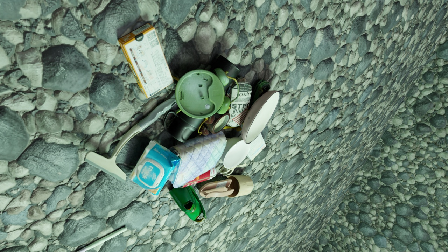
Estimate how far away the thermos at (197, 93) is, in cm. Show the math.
Edge pixels: (219, 55), (189, 138)
Actual size parallel to the image plane: about 22.9 cm
Size in the image = sqrt((219 - 189)^2 + (138 - 55)^2) = 88 px
Focal length: about 320 px
Distance = focal length * actual size / size in the image = 320 * 22.9 / 88 = 83.3 cm
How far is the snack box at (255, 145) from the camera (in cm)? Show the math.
Edge pixels: (246, 156), (263, 139)
Actual size parallel to the image plane: about 8.9 cm
Size in the image = sqrt((263 - 246)^2 + (156 - 139)^2) = 24 px
Distance = focal length * actual size / size in the image = 320 * 8.9 / 24 = 118.7 cm
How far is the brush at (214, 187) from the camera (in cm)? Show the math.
Edge pixels: (200, 196), (233, 189)
Actual size parallel to the image plane: about 12.1 cm
Size in the image = sqrt((233 - 200)^2 + (196 - 189)^2) = 34 px
Distance = focal length * actual size / size in the image = 320 * 12.1 / 34 = 113.9 cm
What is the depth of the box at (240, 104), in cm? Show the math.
Edge pixels: (240, 81), (237, 126)
Actual size parallel to the image plane: about 13.7 cm
Size in the image = sqrt((240 - 237)^2 + (126 - 81)^2) = 45 px
Distance = focal length * actual size / size in the image = 320 * 13.7 / 45 = 97.4 cm
